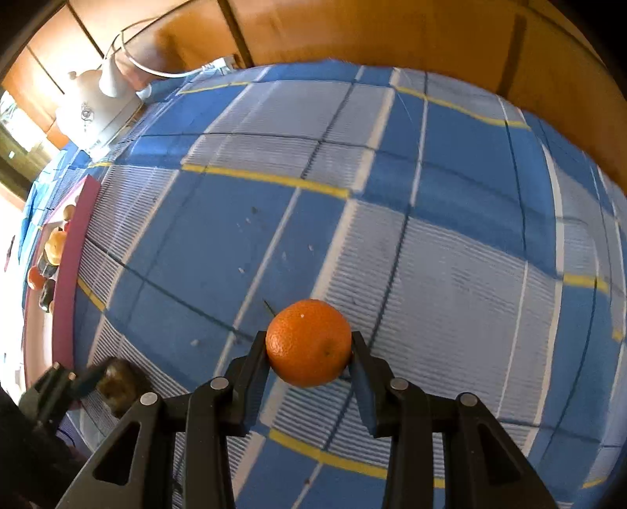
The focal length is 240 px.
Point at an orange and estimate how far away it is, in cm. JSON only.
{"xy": [308, 338], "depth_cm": 9.7}
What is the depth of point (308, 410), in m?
0.116
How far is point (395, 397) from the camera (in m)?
0.072
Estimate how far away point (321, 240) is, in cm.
14.9
